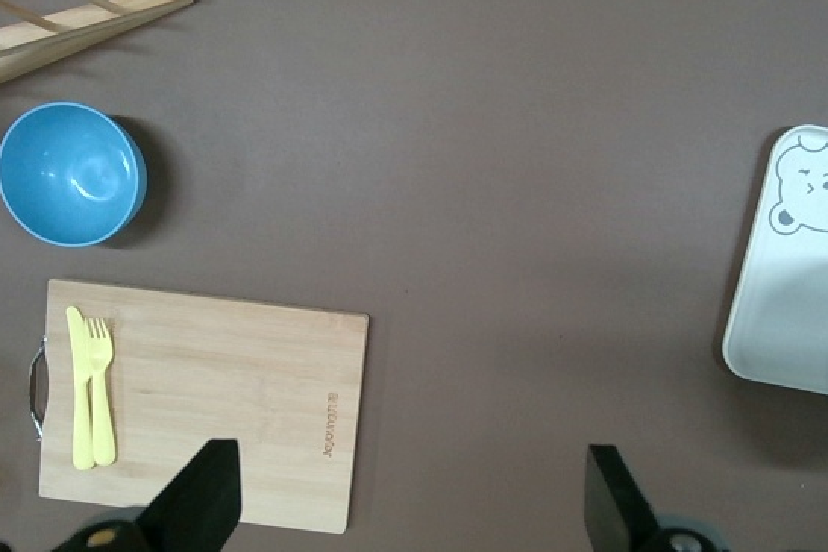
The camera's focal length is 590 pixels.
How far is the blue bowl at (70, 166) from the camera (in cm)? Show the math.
True span ~ 13.1 cm
Edges: (20, 223), (118, 126)
Apparent span = sqrt((118 - 20)**2 + (223 - 126)**2) = 138 px
Depth = focal length * true span / apparent span = 590 * 13.1 / 138 = 56.0 cm
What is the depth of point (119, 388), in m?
0.608
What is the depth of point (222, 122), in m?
0.595
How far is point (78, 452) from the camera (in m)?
0.610
